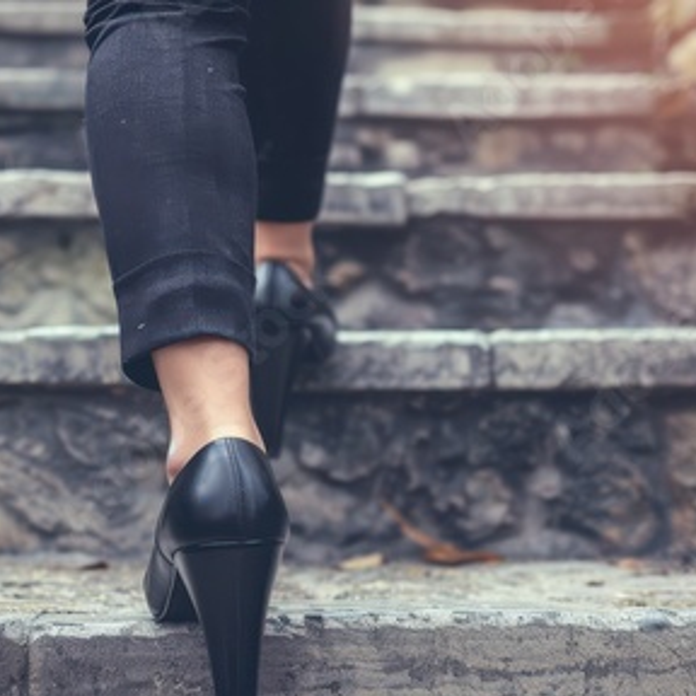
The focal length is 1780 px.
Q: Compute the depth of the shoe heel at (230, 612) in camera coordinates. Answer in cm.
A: 101.0 centimeters
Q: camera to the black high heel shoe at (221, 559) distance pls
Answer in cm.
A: 101.1 centimeters
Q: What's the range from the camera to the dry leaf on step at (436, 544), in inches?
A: 52.6 inches
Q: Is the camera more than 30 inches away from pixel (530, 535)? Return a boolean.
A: true
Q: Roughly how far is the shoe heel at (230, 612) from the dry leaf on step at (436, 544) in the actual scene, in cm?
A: 36.1 centimeters
